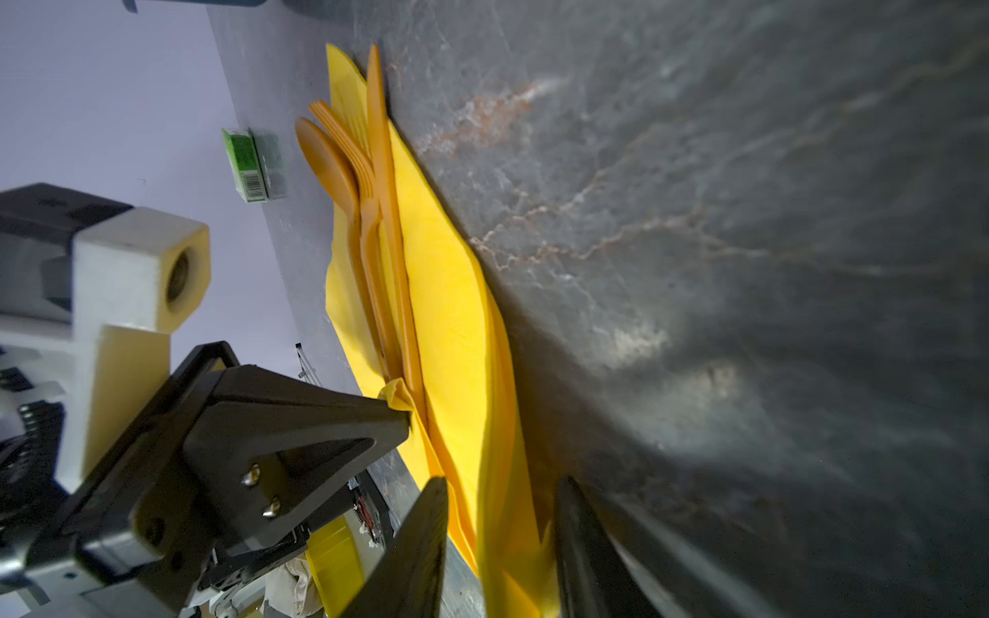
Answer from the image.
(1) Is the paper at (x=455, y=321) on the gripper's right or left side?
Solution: left
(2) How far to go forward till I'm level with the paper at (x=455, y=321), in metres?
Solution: 0.043 metres
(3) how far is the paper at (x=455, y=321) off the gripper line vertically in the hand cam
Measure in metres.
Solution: 0.026 metres up
